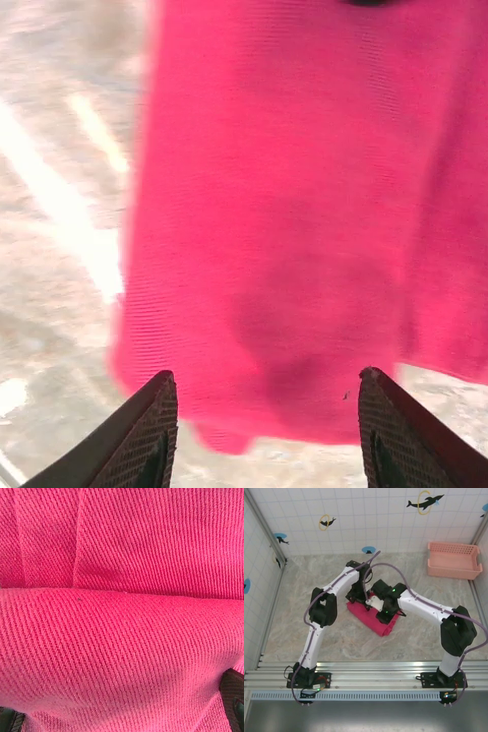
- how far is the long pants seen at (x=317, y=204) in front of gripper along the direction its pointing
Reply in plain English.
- That'd be 42 mm.
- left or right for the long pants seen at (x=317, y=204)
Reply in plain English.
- Right for the long pants seen at (x=317, y=204).
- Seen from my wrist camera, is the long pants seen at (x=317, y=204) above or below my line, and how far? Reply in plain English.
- Nudge it 32 mm up.
